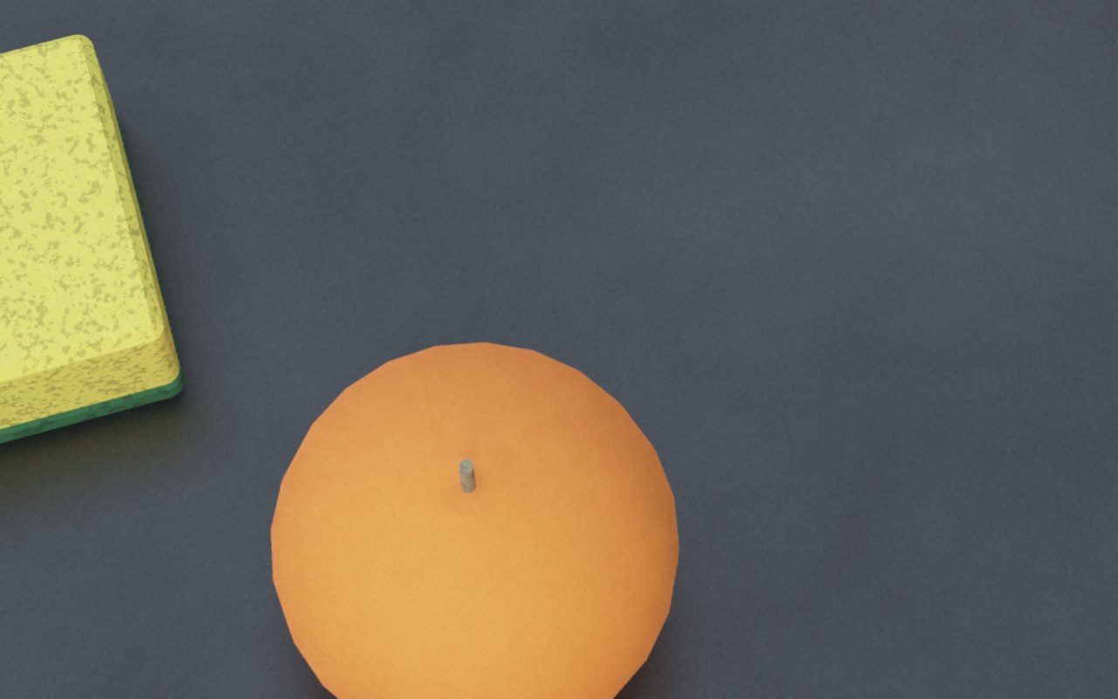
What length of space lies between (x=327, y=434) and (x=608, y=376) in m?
0.080

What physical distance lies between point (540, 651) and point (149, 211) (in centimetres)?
14.2

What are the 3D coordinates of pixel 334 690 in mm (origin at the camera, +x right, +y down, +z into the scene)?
(-39, 59, 496)

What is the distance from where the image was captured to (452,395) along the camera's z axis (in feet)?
1.587

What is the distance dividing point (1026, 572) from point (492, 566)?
0.119 metres

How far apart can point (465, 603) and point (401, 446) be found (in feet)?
0.094

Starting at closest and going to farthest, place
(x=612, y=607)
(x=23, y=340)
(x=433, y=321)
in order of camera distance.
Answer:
1. (x=612, y=607)
2. (x=23, y=340)
3. (x=433, y=321)

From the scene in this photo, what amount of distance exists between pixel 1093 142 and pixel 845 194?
0.168 feet

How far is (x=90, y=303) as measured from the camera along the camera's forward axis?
52.4cm

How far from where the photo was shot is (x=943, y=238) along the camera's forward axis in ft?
1.843

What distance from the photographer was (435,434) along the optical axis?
479mm

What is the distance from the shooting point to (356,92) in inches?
22.62

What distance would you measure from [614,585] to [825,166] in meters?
0.124

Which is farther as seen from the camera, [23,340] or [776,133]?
[776,133]

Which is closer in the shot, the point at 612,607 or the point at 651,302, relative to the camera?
the point at 612,607

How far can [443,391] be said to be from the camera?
0.485m

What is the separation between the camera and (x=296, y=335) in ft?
1.822

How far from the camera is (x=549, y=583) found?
47.3 cm

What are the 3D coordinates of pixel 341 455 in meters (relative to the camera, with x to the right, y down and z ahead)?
(-0.037, 0.018, 0.483)

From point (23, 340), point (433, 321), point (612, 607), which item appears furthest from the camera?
point (433, 321)

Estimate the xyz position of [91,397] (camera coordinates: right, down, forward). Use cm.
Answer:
(-8.8, 0.9, 53.9)

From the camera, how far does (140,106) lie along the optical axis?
0.574 meters
